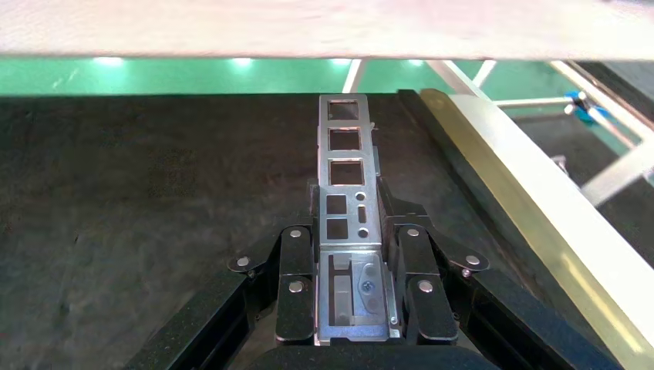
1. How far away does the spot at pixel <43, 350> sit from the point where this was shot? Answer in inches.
Approx. 6.9 inches
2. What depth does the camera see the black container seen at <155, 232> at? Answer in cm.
Approx. 22.7 centimeters
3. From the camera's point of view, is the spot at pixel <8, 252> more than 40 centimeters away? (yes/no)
No
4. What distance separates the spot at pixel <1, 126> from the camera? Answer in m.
Approx. 0.244 meters
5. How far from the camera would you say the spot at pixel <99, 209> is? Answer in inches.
Approx. 8.9 inches
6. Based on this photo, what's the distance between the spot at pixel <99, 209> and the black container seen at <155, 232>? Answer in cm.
Approx. 4.1 centimeters
